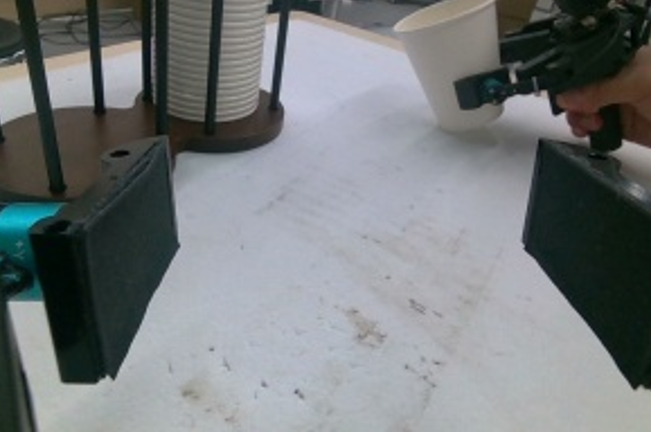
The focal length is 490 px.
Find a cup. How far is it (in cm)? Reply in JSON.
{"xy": [447, 32], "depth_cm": 35.6}
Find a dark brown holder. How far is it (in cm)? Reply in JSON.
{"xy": [30, 169], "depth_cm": 25.9}
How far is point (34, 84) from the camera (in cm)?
21.4
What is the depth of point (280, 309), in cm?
21.5
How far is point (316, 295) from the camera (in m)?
0.224
